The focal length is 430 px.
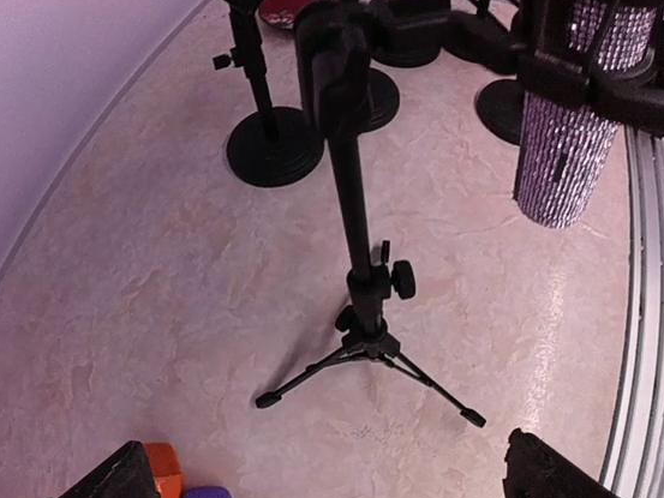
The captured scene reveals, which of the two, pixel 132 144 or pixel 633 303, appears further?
pixel 132 144

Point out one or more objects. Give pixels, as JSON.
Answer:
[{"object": "stand", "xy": [359, 209]}]

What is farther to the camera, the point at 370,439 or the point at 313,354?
the point at 313,354

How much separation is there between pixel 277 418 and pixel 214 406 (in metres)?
0.06

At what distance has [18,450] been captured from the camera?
33.3cm

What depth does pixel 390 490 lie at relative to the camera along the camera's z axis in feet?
1.03

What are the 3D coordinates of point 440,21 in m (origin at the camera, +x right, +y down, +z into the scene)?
(0.028, -0.058, 0.096)

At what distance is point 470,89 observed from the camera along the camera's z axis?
0.51 meters

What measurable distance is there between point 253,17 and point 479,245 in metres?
0.30

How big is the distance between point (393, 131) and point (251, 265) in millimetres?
226

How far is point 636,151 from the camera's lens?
0.46 m

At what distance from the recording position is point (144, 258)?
1.400 feet

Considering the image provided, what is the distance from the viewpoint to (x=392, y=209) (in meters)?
0.43

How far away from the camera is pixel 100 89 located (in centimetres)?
53.9

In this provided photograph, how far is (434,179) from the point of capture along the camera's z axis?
44.9cm

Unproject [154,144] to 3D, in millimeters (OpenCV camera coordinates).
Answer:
(-227, -135, 502)

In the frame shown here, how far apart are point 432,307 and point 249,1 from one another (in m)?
0.31

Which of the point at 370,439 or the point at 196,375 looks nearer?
the point at 370,439
